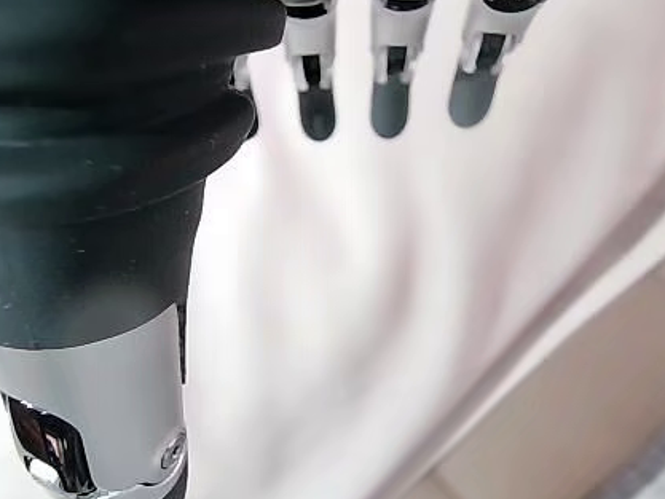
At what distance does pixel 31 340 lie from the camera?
0.060 m

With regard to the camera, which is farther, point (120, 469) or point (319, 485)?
point (319, 485)

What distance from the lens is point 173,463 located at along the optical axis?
84 mm

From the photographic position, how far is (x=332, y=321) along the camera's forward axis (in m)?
0.271

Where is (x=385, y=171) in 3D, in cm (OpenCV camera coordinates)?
(2.7, -4.1, 26.4)

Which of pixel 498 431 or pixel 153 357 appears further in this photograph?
pixel 498 431

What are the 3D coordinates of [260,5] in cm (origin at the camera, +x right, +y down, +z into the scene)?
(-0.9, -3.1, 6.4)

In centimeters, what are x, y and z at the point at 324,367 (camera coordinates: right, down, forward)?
(-0.4, 6.5, 27.6)

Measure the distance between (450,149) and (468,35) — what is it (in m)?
0.123

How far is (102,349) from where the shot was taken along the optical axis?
0.064 metres

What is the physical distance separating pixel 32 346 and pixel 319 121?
0.135 metres

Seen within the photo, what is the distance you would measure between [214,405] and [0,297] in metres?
0.225

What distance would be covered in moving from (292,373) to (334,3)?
0.191m

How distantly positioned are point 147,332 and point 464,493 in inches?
13.04

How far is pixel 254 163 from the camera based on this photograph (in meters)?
0.257

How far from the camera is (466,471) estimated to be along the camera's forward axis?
33.8cm

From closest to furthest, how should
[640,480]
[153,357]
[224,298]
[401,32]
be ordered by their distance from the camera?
1. [153,357]
2. [401,32]
3. [224,298]
4. [640,480]

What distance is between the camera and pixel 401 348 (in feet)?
0.939

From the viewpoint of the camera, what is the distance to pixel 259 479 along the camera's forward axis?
281 millimetres

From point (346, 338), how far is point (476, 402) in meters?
0.112

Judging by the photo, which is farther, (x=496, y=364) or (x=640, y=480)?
(x=640, y=480)

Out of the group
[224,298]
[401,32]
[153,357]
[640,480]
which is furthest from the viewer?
[640,480]

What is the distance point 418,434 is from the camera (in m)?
0.312
